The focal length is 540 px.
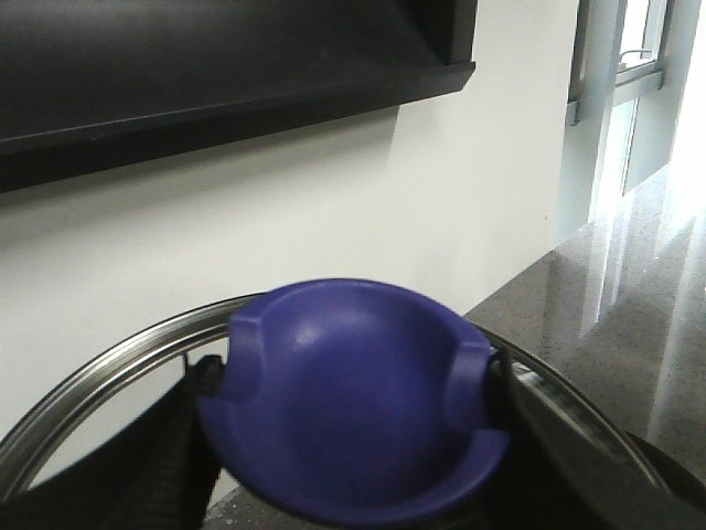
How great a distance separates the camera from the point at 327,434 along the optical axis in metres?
0.101

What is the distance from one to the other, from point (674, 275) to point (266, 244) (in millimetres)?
647

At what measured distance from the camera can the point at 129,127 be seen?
0.815ft

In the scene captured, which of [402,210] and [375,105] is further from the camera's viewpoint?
[402,210]

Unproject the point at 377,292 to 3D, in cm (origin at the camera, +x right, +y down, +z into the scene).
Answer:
(0.6, 1.1, 12.7)

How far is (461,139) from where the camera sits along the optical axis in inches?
23.13

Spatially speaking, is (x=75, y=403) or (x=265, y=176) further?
(x=265, y=176)

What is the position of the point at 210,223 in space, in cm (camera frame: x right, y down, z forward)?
(-9.8, -1.3, 37.3)

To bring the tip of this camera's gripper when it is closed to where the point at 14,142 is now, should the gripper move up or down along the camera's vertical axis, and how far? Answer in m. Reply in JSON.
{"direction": "up", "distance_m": 0.072}

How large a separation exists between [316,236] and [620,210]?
781mm

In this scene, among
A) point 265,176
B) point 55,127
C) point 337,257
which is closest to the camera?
point 55,127

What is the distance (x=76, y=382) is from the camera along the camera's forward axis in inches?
6.09

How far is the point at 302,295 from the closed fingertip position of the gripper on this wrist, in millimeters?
25

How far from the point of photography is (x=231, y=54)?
0.985ft

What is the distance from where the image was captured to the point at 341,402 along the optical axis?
10.7 centimetres

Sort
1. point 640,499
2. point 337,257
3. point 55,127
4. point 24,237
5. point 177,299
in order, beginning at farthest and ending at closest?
1. point 337,257
2. point 177,299
3. point 24,237
4. point 55,127
5. point 640,499

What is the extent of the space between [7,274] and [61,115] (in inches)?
4.08

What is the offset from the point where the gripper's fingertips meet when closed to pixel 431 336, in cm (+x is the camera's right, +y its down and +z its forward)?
(1.7, -1.3, 0.2)

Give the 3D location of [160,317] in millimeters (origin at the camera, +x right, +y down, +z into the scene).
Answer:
(-128, 49, 361)

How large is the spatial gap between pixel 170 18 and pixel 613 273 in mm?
717

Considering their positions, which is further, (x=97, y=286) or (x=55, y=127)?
(x=97, y=286)

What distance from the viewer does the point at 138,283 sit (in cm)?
34.3

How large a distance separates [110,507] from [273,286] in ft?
1.176

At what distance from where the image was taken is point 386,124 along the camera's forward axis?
489 millimetres

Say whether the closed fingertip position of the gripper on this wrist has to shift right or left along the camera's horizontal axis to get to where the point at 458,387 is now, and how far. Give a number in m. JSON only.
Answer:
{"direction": "right", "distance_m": 0.021}

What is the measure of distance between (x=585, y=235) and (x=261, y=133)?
755 millimetres

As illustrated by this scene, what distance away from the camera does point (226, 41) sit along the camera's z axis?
0.986ft
